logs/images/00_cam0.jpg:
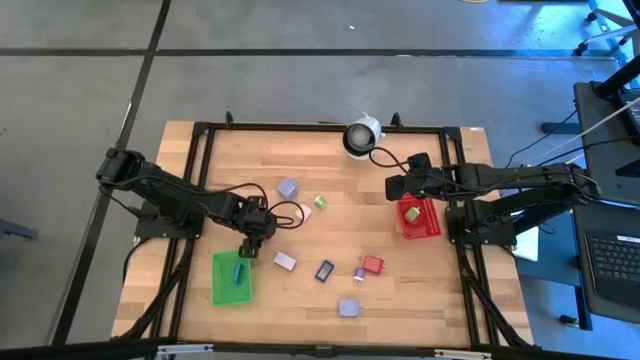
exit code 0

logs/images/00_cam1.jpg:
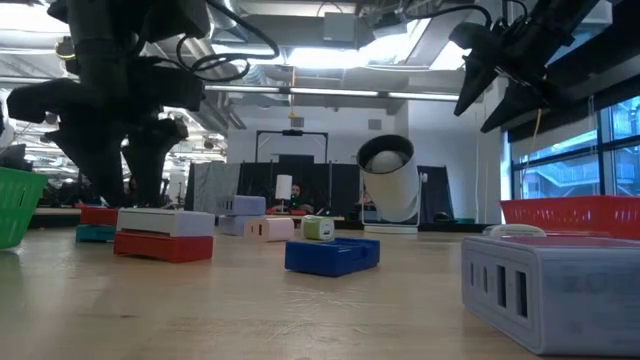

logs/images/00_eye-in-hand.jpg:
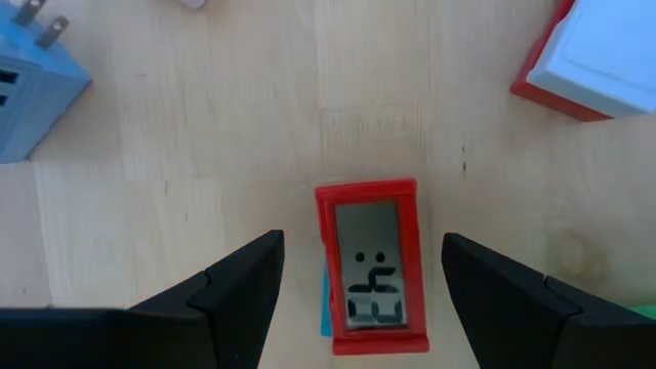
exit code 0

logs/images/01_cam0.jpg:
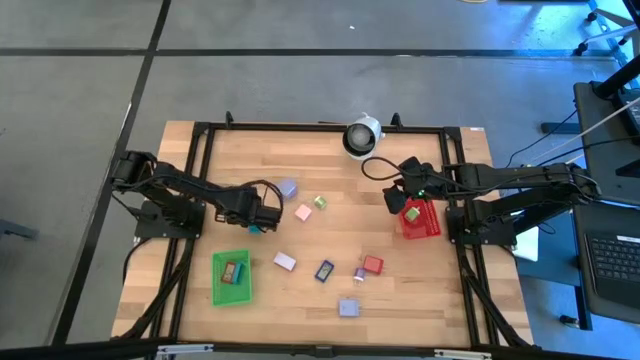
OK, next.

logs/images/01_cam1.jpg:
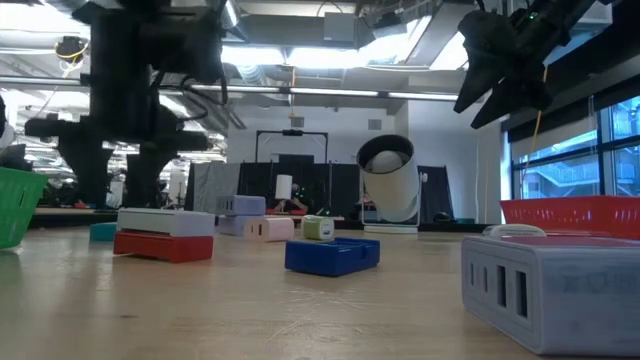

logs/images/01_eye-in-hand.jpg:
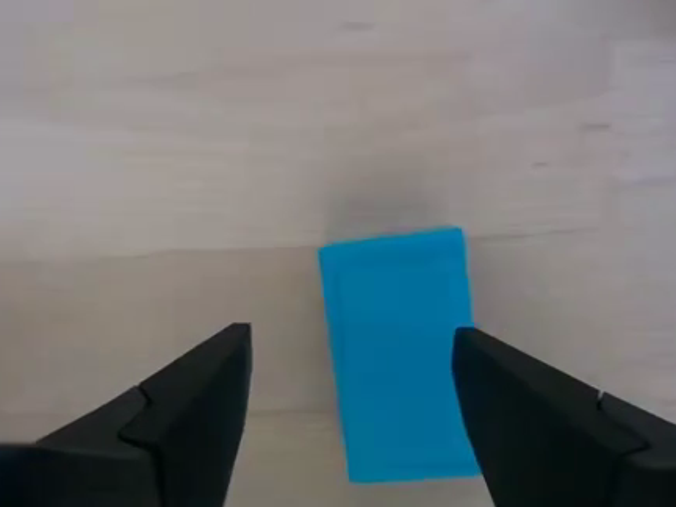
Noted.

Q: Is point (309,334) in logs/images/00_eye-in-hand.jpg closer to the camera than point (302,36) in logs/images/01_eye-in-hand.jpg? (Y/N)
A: N
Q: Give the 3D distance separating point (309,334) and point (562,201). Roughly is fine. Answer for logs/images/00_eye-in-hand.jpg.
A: roughly 0.13 m
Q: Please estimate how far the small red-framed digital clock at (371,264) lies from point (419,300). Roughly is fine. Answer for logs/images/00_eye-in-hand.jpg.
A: roughly 0.02 m
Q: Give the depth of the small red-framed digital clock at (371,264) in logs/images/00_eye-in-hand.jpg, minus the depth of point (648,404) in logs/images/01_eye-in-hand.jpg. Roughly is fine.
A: -0.03 m
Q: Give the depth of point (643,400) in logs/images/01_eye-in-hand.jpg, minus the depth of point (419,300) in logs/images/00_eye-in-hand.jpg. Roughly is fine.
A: 0.03 m
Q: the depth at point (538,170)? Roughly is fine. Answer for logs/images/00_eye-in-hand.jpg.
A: roughly 0.14 m
